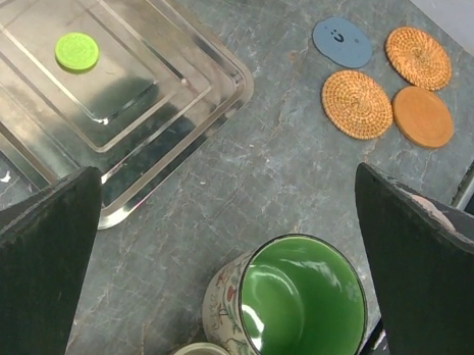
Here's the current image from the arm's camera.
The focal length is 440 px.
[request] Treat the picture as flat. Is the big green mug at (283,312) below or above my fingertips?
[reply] below
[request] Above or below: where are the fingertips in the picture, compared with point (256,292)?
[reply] above
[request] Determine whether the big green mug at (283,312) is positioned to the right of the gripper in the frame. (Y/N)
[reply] Y
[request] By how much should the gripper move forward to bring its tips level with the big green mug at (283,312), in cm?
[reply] 4.0 cm
